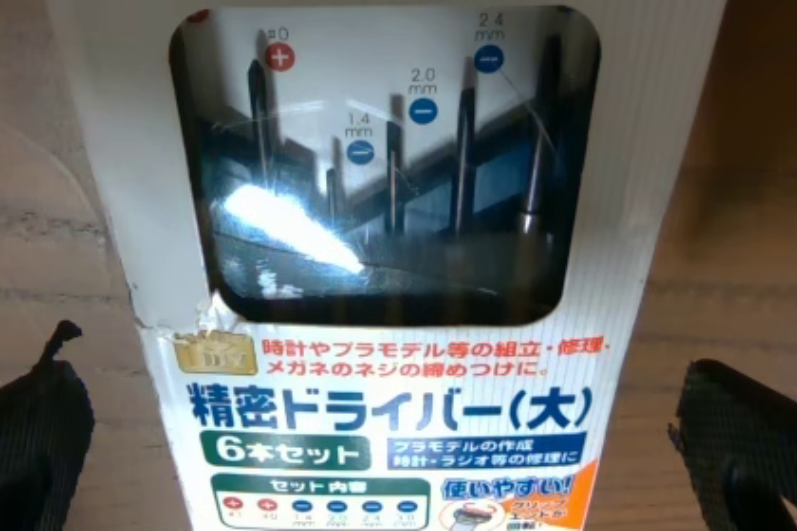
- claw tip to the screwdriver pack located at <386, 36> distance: 0.056 m.
